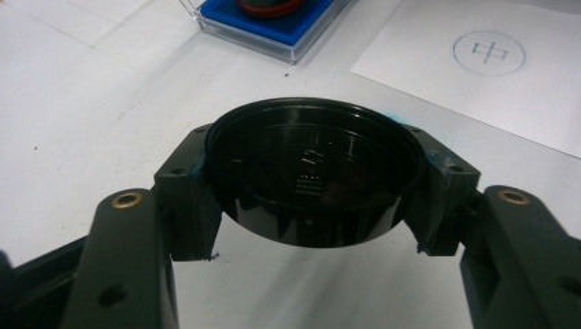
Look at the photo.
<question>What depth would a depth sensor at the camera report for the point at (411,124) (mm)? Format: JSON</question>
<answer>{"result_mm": 163}</answer>
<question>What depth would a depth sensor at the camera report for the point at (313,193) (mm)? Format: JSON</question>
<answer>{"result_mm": 97}</answer>
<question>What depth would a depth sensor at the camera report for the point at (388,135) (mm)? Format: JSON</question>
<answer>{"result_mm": 100}</answer>
